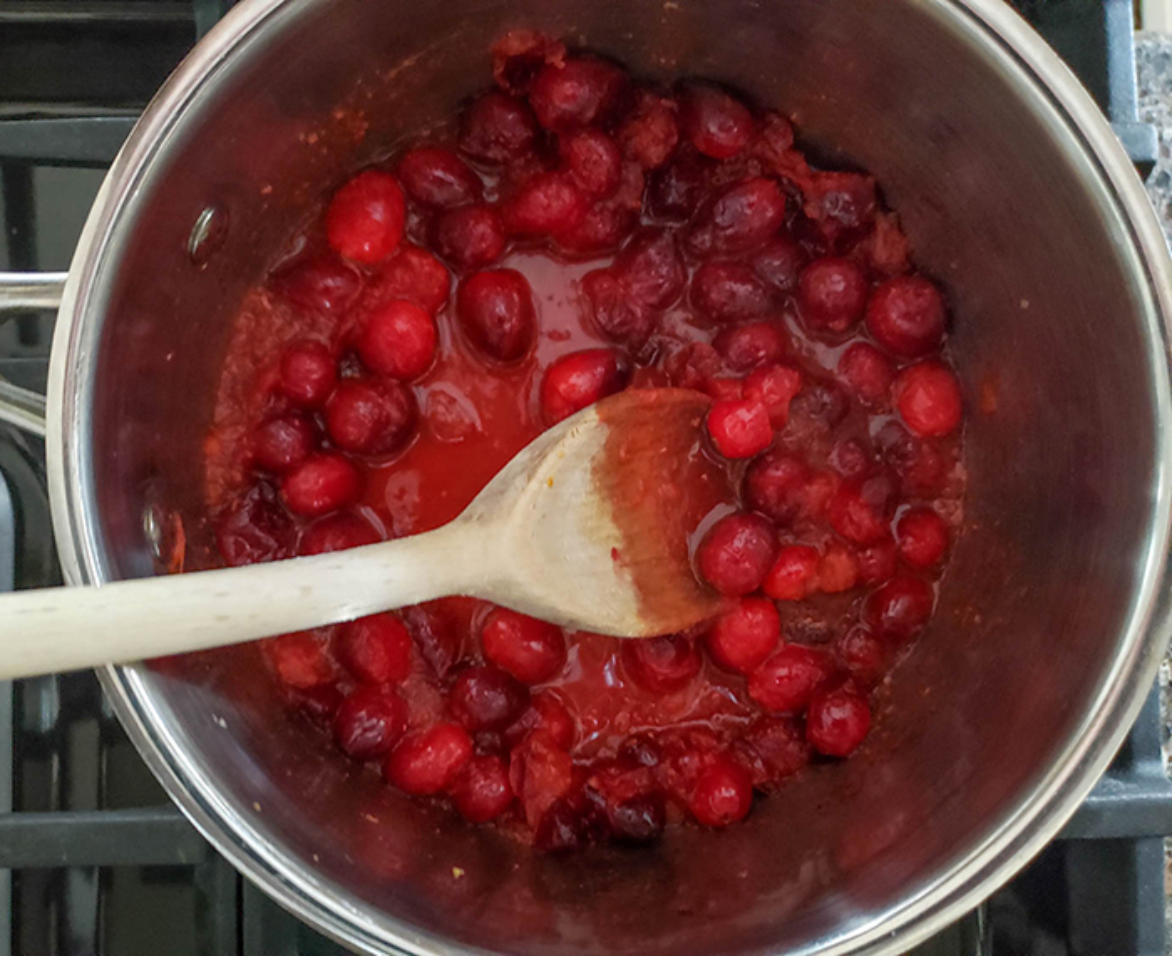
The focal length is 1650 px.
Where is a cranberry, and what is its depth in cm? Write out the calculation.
Position in the image: (365, 218)
Edge pixels: (352, 260), (380, 173)
Size in pixels = √((380 − 352)² + (260 − 173)²) = 91 px
Physical size ≈ 1.8 cm
Distance from the camera = focal length × physical size / size in pixels = 1650 × 1.8 / 91 = 32.6 cm
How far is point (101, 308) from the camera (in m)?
0.270
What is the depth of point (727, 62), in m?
0.317
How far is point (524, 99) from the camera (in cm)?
32.4
